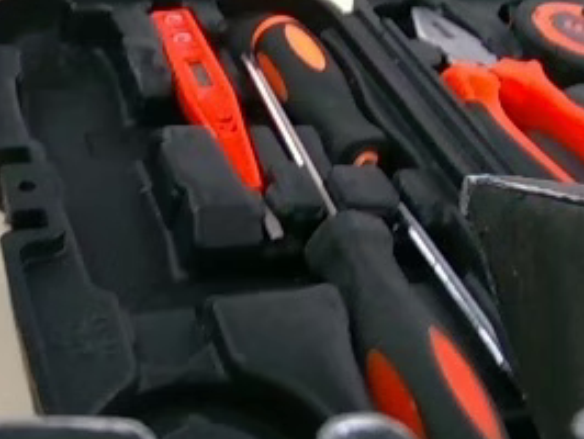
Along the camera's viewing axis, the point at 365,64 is 32 cm out.
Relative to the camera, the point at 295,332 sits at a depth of 22 cm.
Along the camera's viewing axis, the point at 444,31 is 36 cm out.
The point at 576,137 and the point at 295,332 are 14 cm apart.
